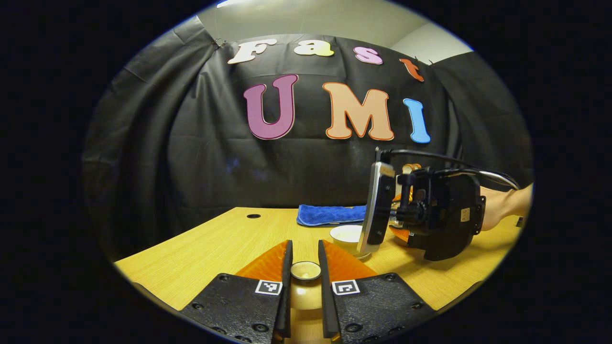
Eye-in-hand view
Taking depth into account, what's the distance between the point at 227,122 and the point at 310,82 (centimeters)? 42.7 centimeters
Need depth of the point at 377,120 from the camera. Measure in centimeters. 60.9 centimeters
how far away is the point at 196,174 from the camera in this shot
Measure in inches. 21.3 inches
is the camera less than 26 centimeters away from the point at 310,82 no
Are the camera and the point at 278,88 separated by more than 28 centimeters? yes
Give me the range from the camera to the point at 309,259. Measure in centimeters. 25.0 centimeters
